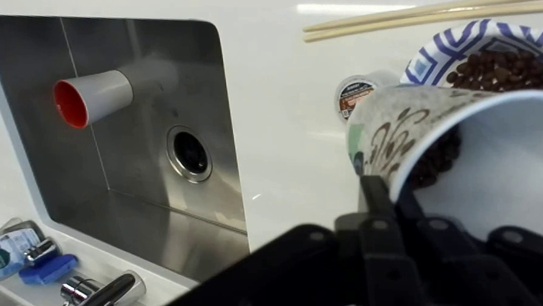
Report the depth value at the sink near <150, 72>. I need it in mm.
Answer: I'd estimate 816 millimeters.
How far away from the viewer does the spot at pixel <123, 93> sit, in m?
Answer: That's 0.860 meters.
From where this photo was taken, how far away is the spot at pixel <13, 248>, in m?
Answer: Approximately 0.885 meters.
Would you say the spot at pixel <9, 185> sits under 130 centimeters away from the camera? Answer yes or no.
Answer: Yes.
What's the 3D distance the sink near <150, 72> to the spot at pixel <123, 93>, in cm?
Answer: Around 8.2 centimeters, point to point.
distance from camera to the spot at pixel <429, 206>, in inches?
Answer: It's 10.0 inches away.
